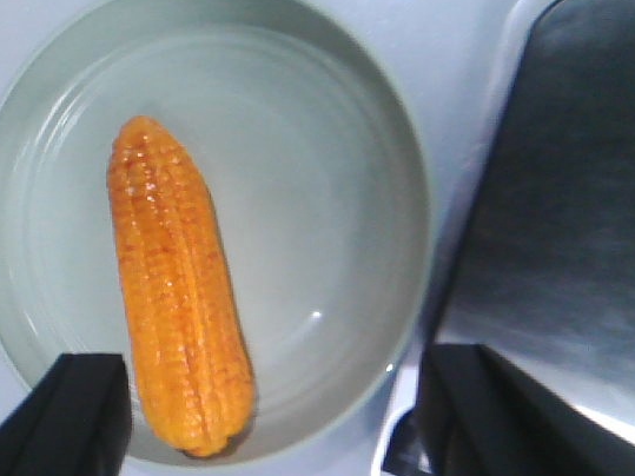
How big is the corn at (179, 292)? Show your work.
Physical span ≈ 13.2 cm
Opposite edges: (149, 118), (207, 455)
Apparent span = √((207 - 149)² + (455 - 118)²) = 342 px
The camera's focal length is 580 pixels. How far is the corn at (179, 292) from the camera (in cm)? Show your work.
Distance from the camera = focal length × physical span / apparent span = 580 × 13.2 / 342 = 22.4 cm
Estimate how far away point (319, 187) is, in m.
0.240
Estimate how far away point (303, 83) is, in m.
0.238
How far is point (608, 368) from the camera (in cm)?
18.9
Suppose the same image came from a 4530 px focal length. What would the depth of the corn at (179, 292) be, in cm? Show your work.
Distance from the camera = focal length × physical span / apparent span = 4530 × 13.2 / 342 = 174.8 cm
